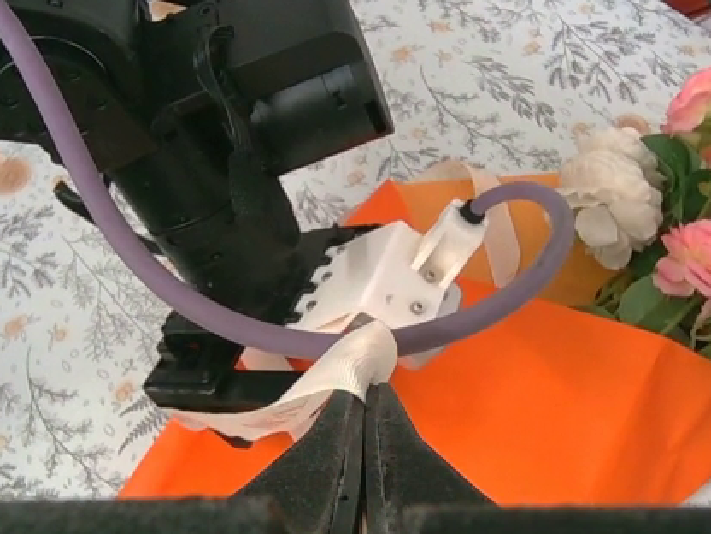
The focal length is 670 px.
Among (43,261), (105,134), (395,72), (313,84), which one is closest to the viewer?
(105,134)

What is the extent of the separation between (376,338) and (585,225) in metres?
0.317

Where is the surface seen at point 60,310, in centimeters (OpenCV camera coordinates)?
(-23.5, 3.5, 54.1)

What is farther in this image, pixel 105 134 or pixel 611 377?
pixel 611 377

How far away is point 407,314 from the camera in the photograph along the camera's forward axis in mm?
270

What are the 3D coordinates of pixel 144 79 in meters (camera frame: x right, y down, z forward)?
(-0.078, -0.069, 0.253)

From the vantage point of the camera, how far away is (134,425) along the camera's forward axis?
48.3 cm

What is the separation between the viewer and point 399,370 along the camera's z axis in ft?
1.368

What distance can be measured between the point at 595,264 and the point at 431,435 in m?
0.189

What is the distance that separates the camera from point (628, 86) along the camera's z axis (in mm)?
570

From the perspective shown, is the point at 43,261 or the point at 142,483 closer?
the point at 142,483

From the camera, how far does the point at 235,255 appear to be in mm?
300

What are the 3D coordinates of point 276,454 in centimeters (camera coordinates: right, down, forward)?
(-4.9, 11.5, 40.9)

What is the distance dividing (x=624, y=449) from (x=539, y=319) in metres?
0.091

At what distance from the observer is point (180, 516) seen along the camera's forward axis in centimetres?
3.4

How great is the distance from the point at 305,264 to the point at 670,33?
1.491 ft

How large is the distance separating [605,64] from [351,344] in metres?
0.518

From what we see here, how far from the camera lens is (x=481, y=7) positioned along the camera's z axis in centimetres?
64.0

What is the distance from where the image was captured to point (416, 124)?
1.912 feet

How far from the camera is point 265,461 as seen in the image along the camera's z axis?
0.408 m

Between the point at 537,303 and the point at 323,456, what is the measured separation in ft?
1.124

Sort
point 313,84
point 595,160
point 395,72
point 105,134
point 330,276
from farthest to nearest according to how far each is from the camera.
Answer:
point 395,72 → point 595,160 → point 330,276 → point 313,84 → point 105,134

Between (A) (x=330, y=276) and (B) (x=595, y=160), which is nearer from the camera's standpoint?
(A) (x=330, y=276)
